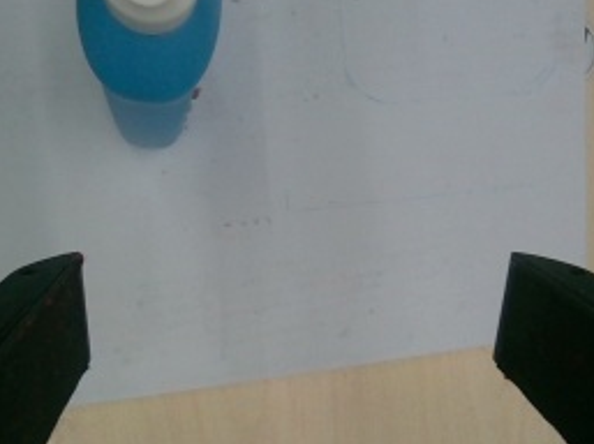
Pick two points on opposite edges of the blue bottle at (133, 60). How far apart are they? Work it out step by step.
Actual span ≈ 4.5 cm
Opposite edges: (88, 60), (209, 60)
Span in pixels = 209 - 88 = 121 px
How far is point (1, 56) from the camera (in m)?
0.323
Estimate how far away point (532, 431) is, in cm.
44.1
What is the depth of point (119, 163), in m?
0.343
